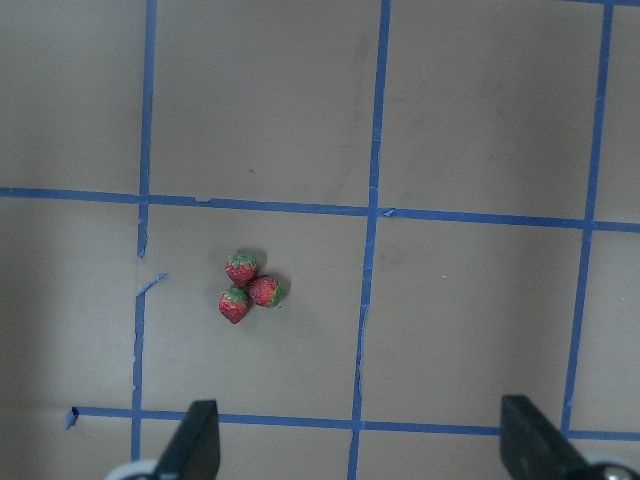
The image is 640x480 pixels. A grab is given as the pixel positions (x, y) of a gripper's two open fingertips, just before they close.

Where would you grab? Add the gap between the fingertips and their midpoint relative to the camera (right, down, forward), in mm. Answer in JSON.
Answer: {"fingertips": [[214, 265], [280, 315]], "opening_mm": 86, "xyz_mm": [-77, 51, 484]}

